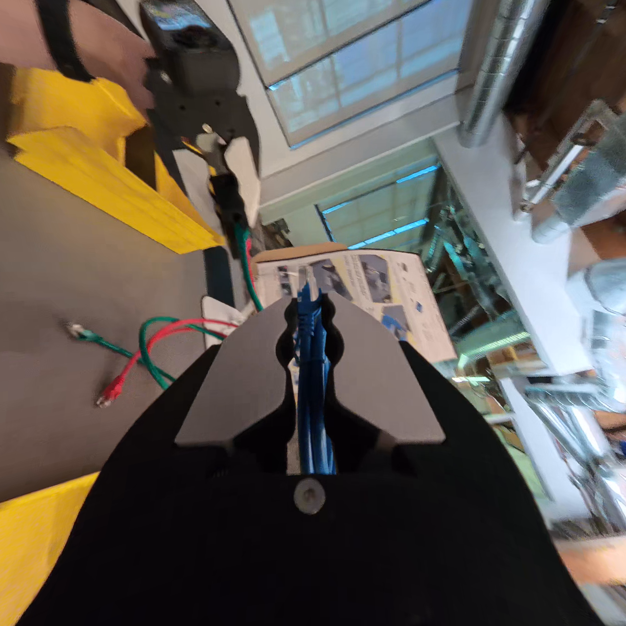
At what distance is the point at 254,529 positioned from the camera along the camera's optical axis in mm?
46

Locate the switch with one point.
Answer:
(228, 193)

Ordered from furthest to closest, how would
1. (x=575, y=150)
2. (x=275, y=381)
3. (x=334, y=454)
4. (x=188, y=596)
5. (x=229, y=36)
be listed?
(x=229, y=36) → (x=575, y=150) → (x=334, y=454) → (x=275, y=381) → (x=188, y=596)

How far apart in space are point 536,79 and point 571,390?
3.182 m

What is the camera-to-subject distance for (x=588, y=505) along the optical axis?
2.936m

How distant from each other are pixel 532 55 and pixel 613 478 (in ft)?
12.917

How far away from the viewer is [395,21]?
2394mm

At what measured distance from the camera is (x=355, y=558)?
0.043m

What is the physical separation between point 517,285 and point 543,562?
3150mm

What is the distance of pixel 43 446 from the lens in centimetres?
26.4

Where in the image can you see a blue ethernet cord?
(313, 389)

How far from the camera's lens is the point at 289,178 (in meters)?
3.462

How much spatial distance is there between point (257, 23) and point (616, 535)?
4965mm

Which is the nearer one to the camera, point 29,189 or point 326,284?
point 29,189

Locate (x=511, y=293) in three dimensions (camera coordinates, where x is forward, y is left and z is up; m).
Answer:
(2.558, -1.929, 0.189)

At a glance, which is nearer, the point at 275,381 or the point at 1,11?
the point at 275,381

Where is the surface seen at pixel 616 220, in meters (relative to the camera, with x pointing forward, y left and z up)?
(2.431, -2.805, 0.852)

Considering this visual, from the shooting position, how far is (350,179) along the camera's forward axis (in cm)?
357.1

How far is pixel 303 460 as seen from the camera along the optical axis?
11.2cm
